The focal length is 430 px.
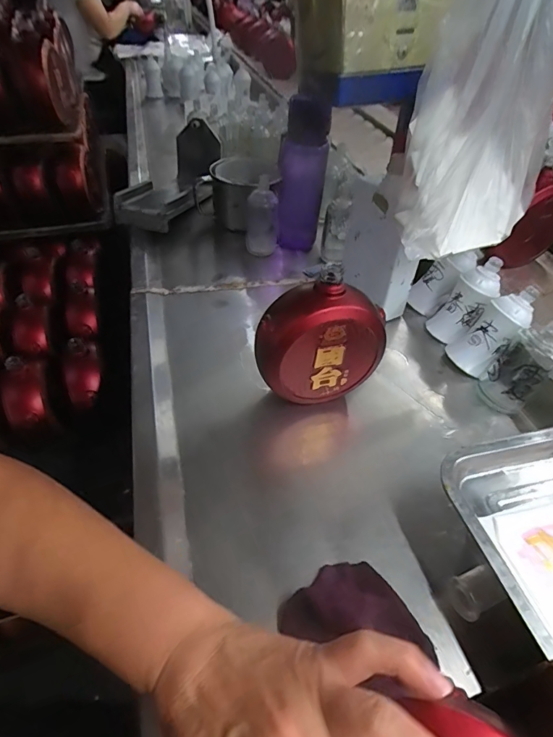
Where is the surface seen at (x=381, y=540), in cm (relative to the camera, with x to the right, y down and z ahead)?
(9.3, 15.2, 38.0)

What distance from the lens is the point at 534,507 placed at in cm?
35.8

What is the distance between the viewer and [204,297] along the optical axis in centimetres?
63.7

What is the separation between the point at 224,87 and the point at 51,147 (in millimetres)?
861

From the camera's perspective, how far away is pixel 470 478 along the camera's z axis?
1.206 feet

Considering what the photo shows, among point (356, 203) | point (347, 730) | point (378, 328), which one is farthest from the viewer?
point (356, 203)

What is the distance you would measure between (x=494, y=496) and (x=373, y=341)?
0.590 feet

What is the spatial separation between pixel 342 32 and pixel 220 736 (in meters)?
0.548

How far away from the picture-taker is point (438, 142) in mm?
411

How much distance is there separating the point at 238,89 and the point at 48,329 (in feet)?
3.473

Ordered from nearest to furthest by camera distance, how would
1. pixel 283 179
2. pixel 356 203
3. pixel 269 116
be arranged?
pixel 356 203, pixel 283 179, pixel 269 116

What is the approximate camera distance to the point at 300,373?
17.70 inches

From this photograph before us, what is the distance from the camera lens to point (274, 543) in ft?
1.222

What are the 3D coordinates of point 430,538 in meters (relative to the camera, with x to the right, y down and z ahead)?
(0.136, 0.150, 0.381)

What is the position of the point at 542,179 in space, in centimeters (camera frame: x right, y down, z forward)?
(38.0, -27.0, 61.5)

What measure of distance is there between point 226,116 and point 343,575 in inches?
39.93

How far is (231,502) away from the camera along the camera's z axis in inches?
16.05

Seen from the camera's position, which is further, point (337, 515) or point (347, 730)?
point (337, 515)

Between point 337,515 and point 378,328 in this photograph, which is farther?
point 378,328

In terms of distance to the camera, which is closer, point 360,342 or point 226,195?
point 360,342

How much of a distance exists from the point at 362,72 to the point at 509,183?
18.9cm

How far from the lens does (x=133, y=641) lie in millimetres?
226

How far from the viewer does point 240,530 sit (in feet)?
1.261
